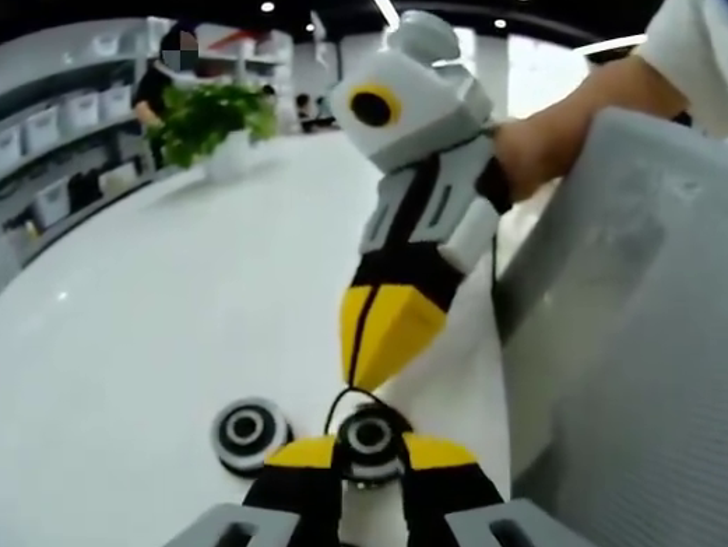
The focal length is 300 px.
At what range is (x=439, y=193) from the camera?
0.434ft

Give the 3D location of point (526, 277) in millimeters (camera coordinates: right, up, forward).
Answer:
(133, -1, 219)

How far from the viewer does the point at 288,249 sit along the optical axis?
1.071 ft

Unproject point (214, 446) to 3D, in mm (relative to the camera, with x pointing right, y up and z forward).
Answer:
(-74, -83, 114)

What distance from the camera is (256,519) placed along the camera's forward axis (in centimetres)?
4.7

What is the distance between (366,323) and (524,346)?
13.8cm

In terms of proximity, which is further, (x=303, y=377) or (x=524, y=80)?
(x=524, y=80)

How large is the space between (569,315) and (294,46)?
533.3 cm

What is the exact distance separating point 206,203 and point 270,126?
328 millimetres

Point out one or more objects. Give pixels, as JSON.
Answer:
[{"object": "thin rubber ring", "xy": [350, 405]}]

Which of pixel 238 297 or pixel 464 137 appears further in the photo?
pixel 238 297

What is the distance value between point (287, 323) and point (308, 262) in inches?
3.63

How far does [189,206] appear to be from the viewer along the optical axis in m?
0.552

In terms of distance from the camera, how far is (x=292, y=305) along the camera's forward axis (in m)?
0.239

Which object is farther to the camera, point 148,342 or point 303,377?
point 148,342

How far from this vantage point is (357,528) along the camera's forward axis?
3.84 inches

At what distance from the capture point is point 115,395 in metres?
0.155

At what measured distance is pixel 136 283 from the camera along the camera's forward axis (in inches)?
11.58
